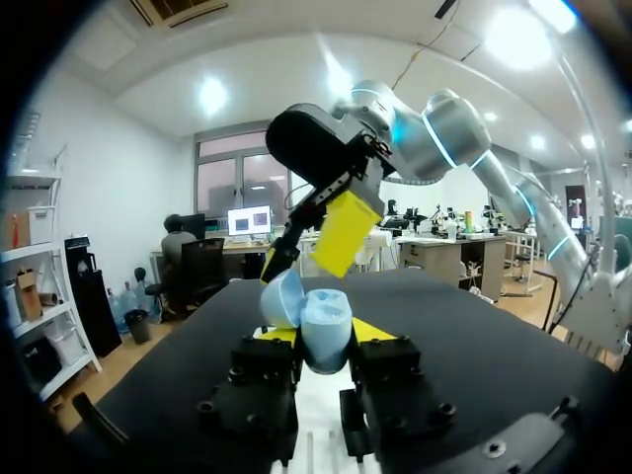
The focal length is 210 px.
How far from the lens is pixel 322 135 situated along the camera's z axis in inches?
6.52

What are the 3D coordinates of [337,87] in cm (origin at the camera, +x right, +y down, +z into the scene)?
(13.5, -174.0, 187.3)

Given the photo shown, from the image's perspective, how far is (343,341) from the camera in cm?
9.7

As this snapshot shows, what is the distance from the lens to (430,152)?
25.6cm

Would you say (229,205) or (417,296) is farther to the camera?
(229,205)

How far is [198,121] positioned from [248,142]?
2.810 ft

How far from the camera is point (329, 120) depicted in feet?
0.56

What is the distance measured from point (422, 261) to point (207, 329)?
4.911ft

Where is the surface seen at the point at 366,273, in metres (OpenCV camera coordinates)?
(0.145, 0.110, 0.711)

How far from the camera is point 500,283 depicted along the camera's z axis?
1408 mm

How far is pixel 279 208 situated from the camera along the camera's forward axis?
9.332 ft

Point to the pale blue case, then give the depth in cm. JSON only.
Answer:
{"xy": [321, 321], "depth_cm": 9.5}

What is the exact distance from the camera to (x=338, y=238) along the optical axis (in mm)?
104

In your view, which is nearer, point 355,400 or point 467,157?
point 355,400

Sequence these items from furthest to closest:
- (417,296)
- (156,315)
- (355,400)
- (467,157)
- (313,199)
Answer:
(156,315)
(417,296)
(467,157)
(313,199)
(355,400)

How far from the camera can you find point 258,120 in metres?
2.55

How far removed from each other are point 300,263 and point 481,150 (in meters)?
2.32

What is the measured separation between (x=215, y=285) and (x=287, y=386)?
1.82 metres
